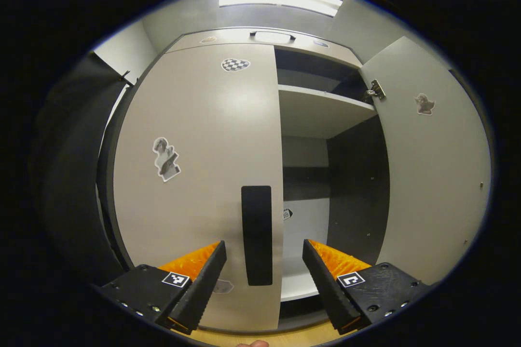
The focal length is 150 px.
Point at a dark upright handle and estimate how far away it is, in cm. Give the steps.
Position in the image: (256, 235)
Edge pixels: (243, 236), (272, 235)
Size in the image = sqrt((272 - 243)^2 + (236 - 235)^2) = 29 px
Real size: about 2.8 cm
Distance = focal length * real size / size in the image = 150 * 2.8 / 29 = 14.5 cm
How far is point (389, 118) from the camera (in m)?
0.216
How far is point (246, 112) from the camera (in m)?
0.181
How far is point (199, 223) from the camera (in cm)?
16.0
